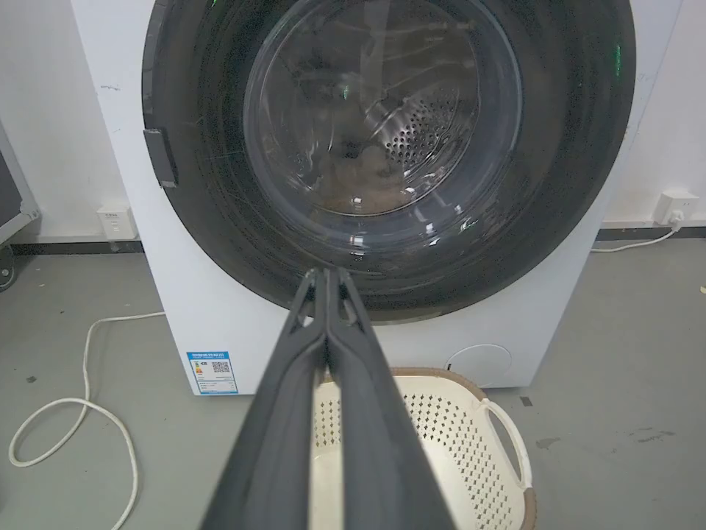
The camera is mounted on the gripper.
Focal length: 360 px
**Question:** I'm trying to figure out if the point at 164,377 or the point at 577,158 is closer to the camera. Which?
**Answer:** the point at 577,158

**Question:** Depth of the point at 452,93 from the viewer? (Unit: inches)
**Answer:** 16.3 inches

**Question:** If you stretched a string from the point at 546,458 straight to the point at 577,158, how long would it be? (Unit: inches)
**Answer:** 19.0 inches

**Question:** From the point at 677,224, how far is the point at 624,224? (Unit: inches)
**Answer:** 6.1 inches

